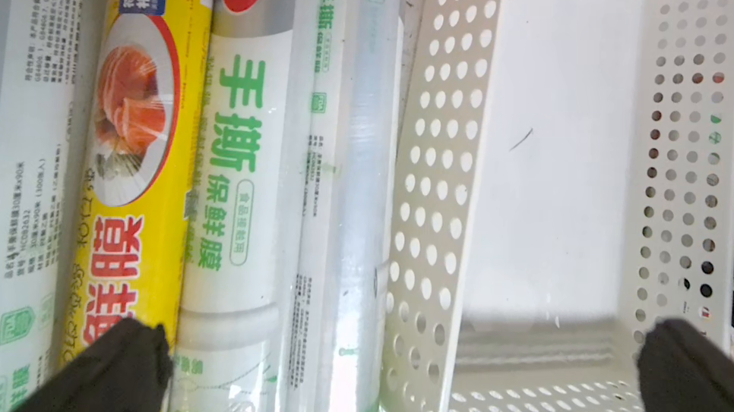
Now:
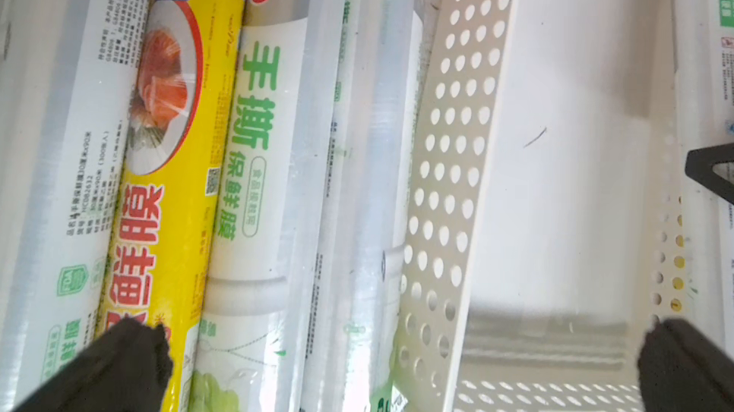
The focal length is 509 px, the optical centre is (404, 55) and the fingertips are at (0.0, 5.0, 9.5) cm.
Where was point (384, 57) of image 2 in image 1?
[371, 67]
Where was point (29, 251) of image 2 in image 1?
out of view
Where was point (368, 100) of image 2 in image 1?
[354, 112]
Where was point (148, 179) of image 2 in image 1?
[125, 210]
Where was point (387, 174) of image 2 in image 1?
[374, 189]
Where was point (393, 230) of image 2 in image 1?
[380, 246]
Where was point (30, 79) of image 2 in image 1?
out of view
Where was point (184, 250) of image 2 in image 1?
[158, 284]
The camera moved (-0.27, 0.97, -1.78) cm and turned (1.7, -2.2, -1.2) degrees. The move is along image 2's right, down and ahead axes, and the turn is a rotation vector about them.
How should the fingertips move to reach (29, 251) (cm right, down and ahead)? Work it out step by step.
In image 1: out of view, so can't triangulate
Estimated depth ~ 17.3 cm
Right of the camera ~ -12.8 cm
Down from the camera ~ 6.3 cm
Offset = (right, down, depth) - fingertips = (-12.8, 6.3, 17.3) - (0.0, 5.0, 9.5) = (-12.8, 1.3, 7.8) cm
Would the fingertips close on that exact spot? no
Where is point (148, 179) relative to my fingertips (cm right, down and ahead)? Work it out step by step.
In image 1: (125, 210)
Lens distortion: small
Corrected for the turn = (125, 210) rotated by (-1.7, 2.2, 1.2) degrees = (144, 218)
Shift in y = 218 - 179 = 39 px
Pixels from centre = 218 - 55 = 163 px
Depth = (focal length * move down - pixels from centre * move ahead) / shift = (509 * 0.97 - 163 * (-1.78)) / 39 = (493.73 - (-290.14)) / 39 = 783.87 / 39 = 20.1 cm
Right of the camera ~ -10.1 cm
Down from the camera ~ 4.6 cm
Offset = (right, down, depth) - fingertips = (-10.1, 4.6, 20.1) - (0.0, 5.0, 9.5) = (-10.1, -0.4, 10.6) cm
Would the fingertips close on that exact spot? no
